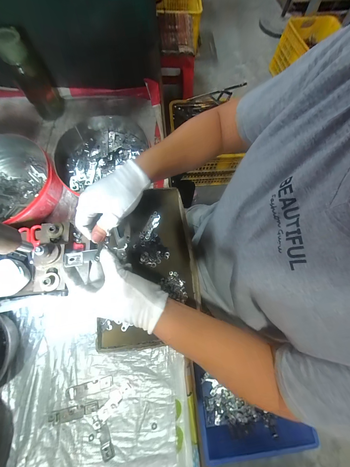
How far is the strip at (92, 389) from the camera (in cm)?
36.4
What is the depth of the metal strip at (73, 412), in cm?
34.7
